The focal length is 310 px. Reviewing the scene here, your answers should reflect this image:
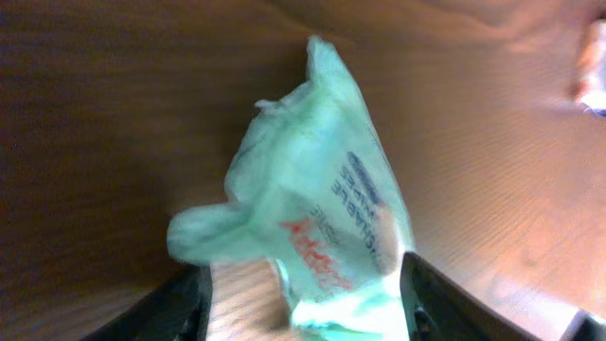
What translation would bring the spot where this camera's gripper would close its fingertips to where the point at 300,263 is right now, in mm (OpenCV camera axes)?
(0, -3, 9)

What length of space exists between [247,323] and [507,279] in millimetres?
267

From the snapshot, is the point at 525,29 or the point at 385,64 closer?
the point at 385,64

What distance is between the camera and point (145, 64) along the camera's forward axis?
0.269 ft

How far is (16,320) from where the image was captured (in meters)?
0.074

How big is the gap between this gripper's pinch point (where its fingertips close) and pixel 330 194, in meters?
0.029

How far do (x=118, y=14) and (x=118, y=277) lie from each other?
7.0 centimetres

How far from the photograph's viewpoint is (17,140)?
69 mm

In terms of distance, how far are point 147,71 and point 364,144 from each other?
7.1cm

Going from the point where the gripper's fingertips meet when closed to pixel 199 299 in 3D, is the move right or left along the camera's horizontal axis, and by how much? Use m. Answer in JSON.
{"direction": "left", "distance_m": 0.025}

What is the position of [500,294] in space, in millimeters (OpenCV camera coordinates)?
(179, 112, 272)

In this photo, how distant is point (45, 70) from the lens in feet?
0.231

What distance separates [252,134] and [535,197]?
0.306 metres

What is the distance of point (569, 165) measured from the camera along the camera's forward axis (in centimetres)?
33.9

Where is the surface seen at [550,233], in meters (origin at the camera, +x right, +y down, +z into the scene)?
(0.279, 0.072, 0.339)

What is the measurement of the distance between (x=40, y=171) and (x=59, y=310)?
36 millimetres

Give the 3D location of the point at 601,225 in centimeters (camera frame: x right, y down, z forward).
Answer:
(49.7, 9.3, 50.3)

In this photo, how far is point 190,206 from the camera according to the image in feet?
0.312

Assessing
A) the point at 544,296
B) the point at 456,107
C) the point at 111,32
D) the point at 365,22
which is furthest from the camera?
the point at 544,296

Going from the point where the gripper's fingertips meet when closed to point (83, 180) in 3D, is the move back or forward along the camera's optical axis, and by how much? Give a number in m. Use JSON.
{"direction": "back", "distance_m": 0.017}

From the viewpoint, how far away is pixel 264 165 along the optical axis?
0.326 ft

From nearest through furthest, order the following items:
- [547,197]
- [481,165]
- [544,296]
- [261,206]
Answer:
1. [261,206]
2. [481,165]
3. [547,197]
4. [544,296]

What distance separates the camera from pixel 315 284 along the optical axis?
0.105 m

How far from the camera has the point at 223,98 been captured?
96 millimetres

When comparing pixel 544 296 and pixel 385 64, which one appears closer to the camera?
pixel 385 64

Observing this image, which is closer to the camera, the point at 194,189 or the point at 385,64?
the point at 194,189

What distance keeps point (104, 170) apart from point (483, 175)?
224 mm
